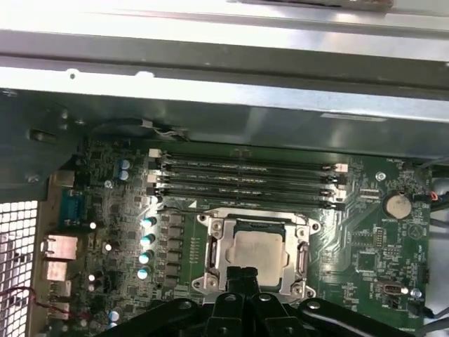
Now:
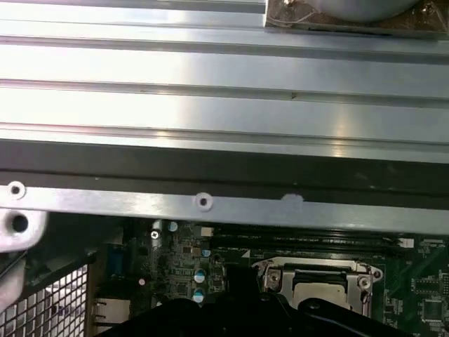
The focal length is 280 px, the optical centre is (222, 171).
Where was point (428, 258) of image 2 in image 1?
[364, 212]
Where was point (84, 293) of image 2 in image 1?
[33, 227]
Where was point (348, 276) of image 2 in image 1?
[286, 226]
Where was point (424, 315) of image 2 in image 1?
[358, 266]
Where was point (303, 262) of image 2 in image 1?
[245, 213]
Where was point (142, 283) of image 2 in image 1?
[93, 226]
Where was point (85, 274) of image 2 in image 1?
[34, 210]
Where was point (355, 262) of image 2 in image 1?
[295, 214]
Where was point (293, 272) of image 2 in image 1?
[234, 221]
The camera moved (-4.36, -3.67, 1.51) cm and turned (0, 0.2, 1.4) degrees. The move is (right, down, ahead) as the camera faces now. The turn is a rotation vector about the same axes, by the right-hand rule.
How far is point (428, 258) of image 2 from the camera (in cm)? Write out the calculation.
Same point in image 1: (364, 212)
Lens distortion: small
With the camera's turn undone = (364, 212) rotated by (0, -0.2, -1.4) degrees = (364, 208)
Disparity in x = 364 − 428 = -64 px
Pixels from centre = 364 − 222 = 142 px
Depth = (focal length × move right − pixels from centre × move ahead) ÷ disparity = (280 × (-4.36) − 142 × 1.51) ÷ (-64) = (-1220.8 − 214.42) ÷ (-64) = -1435.22 ÷ (-64) = 22.4 cm
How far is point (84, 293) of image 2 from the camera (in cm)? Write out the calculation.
Same point in image 1: (33, 227)
Lens distortion: small
With the camera's turn undone = (33, 227) rotated by (0, -0.2, -1.4) degrees = (33, 232)
Disparity in y = 232 − 293 = -61 px
Pixels from centre = 232 − 171 = 61 px
Depth = (focal length × move down − pixels from centre × move ahead) ÷ disparity = (280 × (-3.67) − 61 × 1.51) ÷ (-61) = (-1027.6 − 92.11) ÷ (-61) = -1119.71 ÷ (-61) = 18.4 cm
